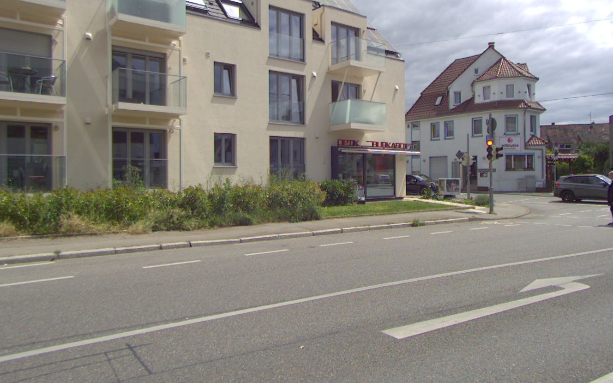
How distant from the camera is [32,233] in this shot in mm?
10272

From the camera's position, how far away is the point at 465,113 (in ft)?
146

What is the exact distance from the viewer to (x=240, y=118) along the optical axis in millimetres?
18672

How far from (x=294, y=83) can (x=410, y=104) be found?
1250 inches

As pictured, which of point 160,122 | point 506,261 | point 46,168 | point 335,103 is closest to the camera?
point 506,261

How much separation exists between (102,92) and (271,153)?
415 inches

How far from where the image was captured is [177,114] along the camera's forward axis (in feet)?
52.9

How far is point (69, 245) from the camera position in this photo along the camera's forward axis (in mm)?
9288

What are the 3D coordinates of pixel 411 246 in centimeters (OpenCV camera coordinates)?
(230, 115, 1006)

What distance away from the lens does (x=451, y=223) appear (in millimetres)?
15218

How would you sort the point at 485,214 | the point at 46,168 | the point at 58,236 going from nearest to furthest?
the point at 58,236, the point at 46,168, the point at 485,214

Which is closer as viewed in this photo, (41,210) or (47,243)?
(47,243)

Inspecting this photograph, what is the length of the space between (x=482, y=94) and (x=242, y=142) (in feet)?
107

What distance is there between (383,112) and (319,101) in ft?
14.9

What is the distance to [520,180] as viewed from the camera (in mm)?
41622

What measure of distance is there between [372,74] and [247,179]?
1107 cm

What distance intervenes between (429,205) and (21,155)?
15231 mm

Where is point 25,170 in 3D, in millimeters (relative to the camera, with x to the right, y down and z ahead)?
(-8700, -618, 13792)

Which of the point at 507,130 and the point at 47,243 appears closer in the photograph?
the point at 47,243

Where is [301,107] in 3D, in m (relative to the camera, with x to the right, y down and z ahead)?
(-0.22, -3.72, 20.80)

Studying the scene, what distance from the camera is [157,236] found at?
35.5 feet

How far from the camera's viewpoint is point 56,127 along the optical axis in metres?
14.4
